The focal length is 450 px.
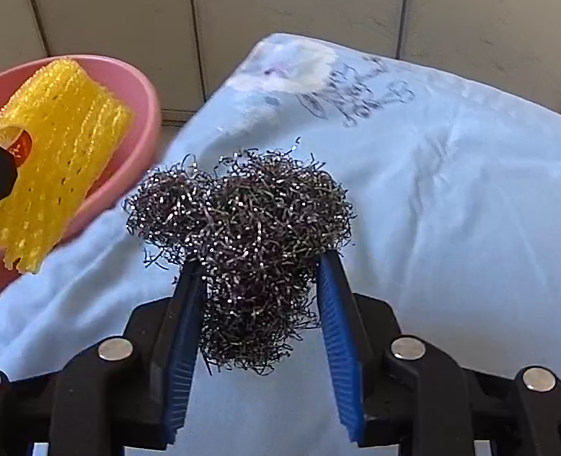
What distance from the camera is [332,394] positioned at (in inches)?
7.48

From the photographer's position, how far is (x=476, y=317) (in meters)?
0.211

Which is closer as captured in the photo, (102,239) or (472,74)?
(102,239)

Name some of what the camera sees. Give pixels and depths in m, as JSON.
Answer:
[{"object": "light blue flowered cloth", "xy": [510, 195], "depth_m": 0.257}, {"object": "tangled steel wool scourer", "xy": [251, 252], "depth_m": 0.118}]

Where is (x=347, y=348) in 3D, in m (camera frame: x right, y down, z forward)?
(0.013, 0.024, 0.086)

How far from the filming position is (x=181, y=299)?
101 mm

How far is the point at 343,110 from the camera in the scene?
0.309 m

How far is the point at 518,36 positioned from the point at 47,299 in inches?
33.39

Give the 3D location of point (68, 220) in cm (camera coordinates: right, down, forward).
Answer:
(-7.9, -0.1, 15.3)

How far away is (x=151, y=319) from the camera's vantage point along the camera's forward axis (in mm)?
95

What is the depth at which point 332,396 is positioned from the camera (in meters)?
0.190

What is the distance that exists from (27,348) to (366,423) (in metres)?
0.181

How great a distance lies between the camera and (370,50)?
780 mm

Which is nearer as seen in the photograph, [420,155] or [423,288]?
[423,288]

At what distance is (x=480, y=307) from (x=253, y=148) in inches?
6.73

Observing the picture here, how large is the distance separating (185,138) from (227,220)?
0.594ft

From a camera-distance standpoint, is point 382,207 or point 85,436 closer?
point 85,436

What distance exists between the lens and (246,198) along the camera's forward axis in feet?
0.415
